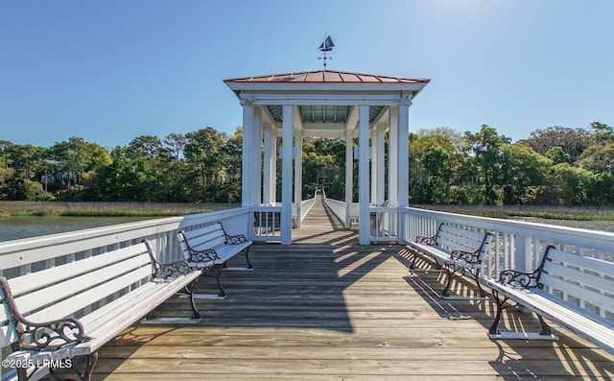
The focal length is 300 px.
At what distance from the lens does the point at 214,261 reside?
3014 millimetres

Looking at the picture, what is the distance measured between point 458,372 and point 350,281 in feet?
6.46

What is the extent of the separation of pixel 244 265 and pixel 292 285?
4.04 feet

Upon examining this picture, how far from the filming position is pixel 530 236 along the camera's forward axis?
8.45 ft

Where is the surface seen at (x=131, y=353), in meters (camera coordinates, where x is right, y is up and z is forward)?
(-1.16, -1.08, 2.01)

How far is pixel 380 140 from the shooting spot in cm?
865

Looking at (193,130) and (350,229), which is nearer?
(350,229)

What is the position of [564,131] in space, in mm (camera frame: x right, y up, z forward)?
(41500, 9428, 48938)

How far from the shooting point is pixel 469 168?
1436 inches

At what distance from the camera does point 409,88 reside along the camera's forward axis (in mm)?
5891

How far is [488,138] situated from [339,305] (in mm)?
39418

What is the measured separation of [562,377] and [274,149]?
29.5 feet

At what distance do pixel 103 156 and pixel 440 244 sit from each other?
59.3 meters

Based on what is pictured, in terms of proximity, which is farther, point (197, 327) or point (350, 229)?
point (350, 229)

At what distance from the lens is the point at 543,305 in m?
1.94

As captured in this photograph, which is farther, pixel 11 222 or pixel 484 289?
pixel 11 222

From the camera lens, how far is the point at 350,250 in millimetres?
5668

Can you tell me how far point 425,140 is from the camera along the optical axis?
136 feet

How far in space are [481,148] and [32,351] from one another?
41637 mm

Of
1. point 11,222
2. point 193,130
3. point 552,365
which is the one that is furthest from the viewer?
point 193,130

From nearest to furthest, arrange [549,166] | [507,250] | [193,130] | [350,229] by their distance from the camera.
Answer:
1. [507,250]
2. [350,229]
3. [549,166]
4. [193,130]

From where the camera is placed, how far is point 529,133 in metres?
52.9

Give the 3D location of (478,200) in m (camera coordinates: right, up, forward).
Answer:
(20.15, -1.13, 35.75)
